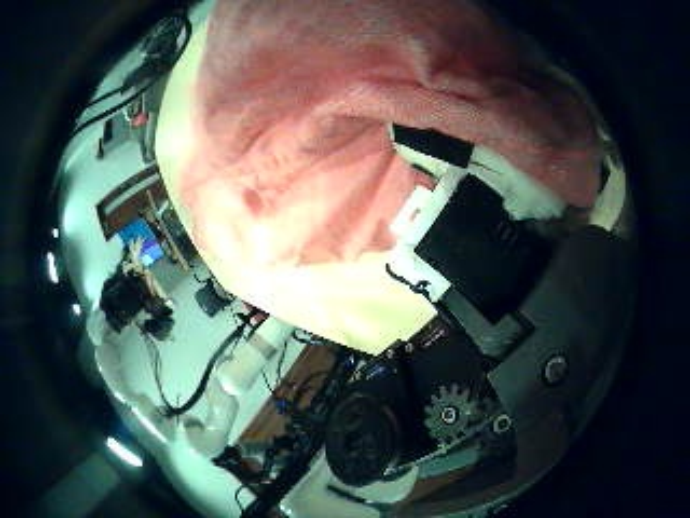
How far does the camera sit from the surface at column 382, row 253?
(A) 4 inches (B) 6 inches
B
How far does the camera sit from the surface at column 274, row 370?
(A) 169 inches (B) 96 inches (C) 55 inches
C
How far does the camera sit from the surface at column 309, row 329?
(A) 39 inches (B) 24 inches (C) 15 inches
C
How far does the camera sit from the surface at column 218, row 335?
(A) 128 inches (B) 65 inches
B
